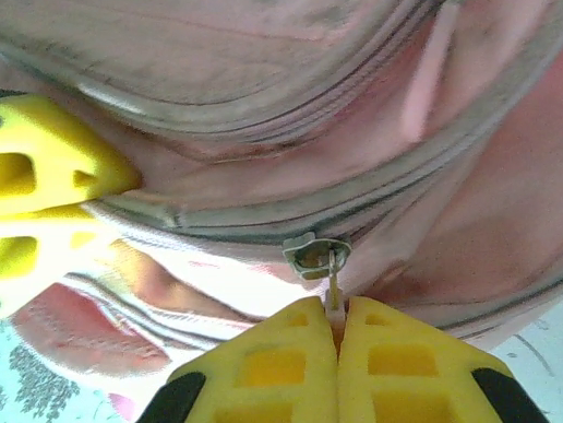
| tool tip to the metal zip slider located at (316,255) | 1.7 centimeters |
